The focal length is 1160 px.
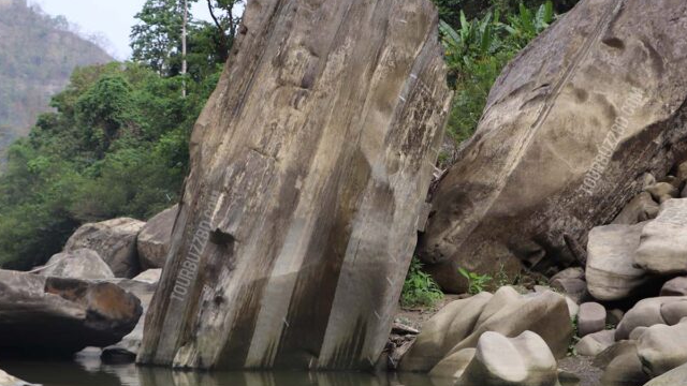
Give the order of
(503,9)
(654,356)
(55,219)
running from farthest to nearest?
(55,219)
(503,9)
(654,356)

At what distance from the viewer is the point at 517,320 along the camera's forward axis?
10.4m

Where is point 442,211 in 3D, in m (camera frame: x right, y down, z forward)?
(1.17, 0.22, 13.72)

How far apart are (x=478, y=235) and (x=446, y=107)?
182cm

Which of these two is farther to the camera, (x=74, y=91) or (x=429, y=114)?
(x=74, y=91)

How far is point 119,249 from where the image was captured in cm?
2420

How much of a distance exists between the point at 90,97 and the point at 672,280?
34.5 metres

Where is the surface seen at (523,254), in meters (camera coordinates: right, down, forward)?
(2.09, 0.72, 13.45)

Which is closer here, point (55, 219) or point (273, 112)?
point (273, 112)

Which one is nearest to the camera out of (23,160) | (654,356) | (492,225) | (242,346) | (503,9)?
(654,356)

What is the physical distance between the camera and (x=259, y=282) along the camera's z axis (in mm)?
11141

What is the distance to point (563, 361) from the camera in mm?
10698

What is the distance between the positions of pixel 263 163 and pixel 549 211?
3.68 meters

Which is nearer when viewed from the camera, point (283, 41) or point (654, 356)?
point (654, 356)

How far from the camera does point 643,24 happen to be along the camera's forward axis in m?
14.0

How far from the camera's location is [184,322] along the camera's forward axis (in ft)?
37.5

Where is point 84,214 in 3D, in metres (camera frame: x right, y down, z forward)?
(-8.29, 0.70, 37.82)

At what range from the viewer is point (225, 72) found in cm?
1237

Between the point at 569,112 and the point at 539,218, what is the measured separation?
1.29m

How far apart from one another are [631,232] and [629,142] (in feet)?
4.67

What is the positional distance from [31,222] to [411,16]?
98.8 feet

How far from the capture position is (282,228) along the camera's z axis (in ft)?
37.1

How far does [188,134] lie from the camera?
3088 cm
